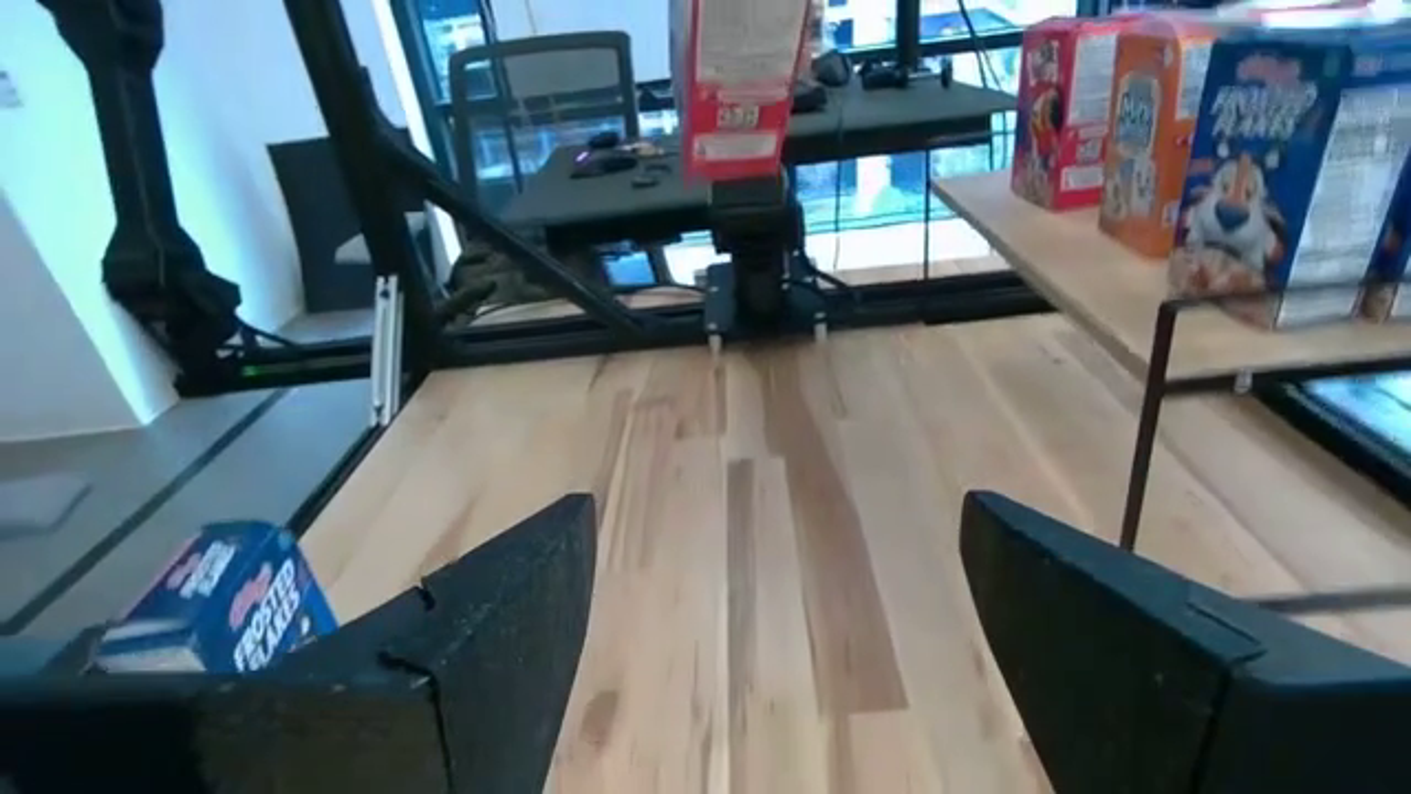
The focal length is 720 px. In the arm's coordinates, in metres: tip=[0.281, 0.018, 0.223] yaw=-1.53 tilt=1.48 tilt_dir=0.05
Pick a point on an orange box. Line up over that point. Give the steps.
Orange box: pixel (1162, 43)
Spot straight below the gripper: below the picture
Error right in the picture ≈ 0.234 m
Error up in the picture ≈ 0.340 m
Picture right, in the arm's axes = (cos(yaw), sin(yaw)) = (cos(-1.53), sin(-1.53)) = (0.041, -0.999)
Picture up, in the arm's axes = (-sin(yaw), cos(yaw)) = (0.999, 0.041)
Move = error right * picture right + error up * picture up = 0.234 * (0.041, -0.999) + 0.340 * (0.999, 0.041) = (0.349, -0.220) m
New position = tip + move = (0.281, 0.018) + (0.349, -0.220) = (0.630, -0.202) m
Length of the move = sqrt(0.349^2 + (-0.220)^2) = 0.413 m
Lined up already (within 0.02 m)? 0.413 >= 0.02, so no
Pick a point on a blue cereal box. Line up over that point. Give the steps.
Blue cereal box: pixel (232, 607)
Spot straight below the gripper: below the picture
Error right in the picture ≈ -0.226 m
Error up in the picture ≈ 0.134 m
Picture right, in the arm's axes = (cos(yaw), sin(yaw)) = (cos(-1.53), sin(-1.53)) = (0.041, -0.999)
Picture up, in the arm's axes = (-sin(yaw), cos(yaw)) = (0.999, 0.041)
Move = error right * picture right + error up * picture up = -0.226 * (0.041, -0.999) + 0.134 * (0.999, 0.041) = (0.125, 0.231) m
New position = tip + move = (0.281, 0.018) + (0.125, 0.231) = (0.406, 0.249) m
Length of the move = sqrt(0.125^2 + 0.231^2) = 0.263 m
Lined up already (within 0.02 m)? 0.263 >= 0.02, so no
